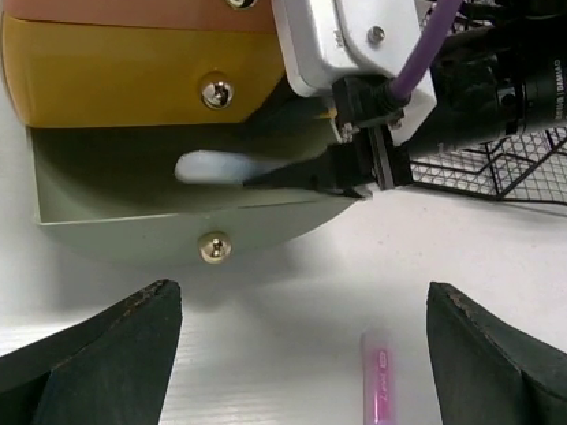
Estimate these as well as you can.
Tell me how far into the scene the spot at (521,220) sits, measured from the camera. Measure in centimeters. Approximately 55.8 centimeters.
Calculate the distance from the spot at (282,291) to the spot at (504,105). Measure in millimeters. Approximately 242 millimeters.
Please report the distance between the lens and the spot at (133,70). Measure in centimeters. Approximately 31.7 centimeters.
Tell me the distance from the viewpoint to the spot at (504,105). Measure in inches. Approximately 9.9 inches.
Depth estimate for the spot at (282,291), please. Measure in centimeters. Approximately 43.5 centimeters.
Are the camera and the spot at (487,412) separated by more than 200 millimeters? No.
